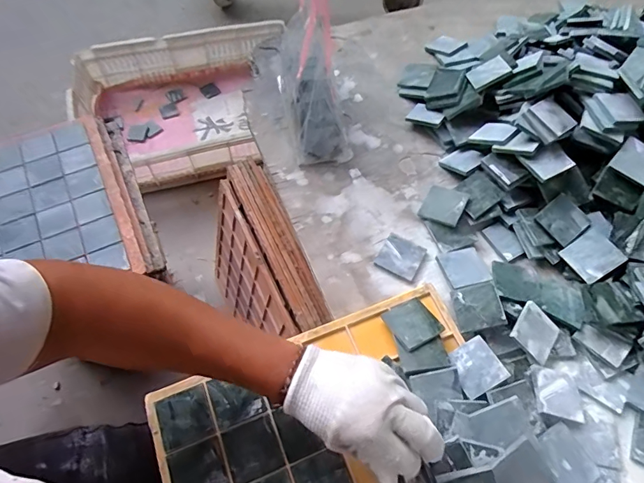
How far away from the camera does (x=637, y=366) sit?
17.64 inches

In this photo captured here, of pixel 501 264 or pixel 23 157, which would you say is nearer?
pixel 501 264

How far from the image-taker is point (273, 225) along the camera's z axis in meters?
0.68

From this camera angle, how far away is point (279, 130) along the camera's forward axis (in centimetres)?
59.0

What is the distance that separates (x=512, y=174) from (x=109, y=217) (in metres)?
0.54

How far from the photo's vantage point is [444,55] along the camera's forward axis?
658 mm

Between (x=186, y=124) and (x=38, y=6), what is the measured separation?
1.353 ft

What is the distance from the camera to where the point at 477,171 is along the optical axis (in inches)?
21.44

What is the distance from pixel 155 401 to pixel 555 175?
19.89 inches

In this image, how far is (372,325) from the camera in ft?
1.55

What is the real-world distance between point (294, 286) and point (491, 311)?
0.949ft

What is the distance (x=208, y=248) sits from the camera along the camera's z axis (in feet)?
3.32

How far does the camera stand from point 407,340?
44.1 centimetres

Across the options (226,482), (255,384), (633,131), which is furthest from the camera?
(633,131)

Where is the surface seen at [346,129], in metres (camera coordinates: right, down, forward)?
(0.034, -0.154, 0.587)

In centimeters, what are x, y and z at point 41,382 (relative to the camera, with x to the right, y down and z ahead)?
(-54.8, 27.6, 84.0)

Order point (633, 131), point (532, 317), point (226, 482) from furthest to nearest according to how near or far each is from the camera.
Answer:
point (633, 131) > point (532, 317) > point (226, 482)

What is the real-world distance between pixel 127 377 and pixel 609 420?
2.798ft

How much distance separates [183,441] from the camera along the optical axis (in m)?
0.41

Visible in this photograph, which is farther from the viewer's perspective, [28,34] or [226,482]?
[28,34]

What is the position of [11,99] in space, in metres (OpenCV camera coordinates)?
(-0.895, -0.410, 1.237)

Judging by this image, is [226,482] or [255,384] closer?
[255,384]

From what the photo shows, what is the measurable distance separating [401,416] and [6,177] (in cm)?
61.7
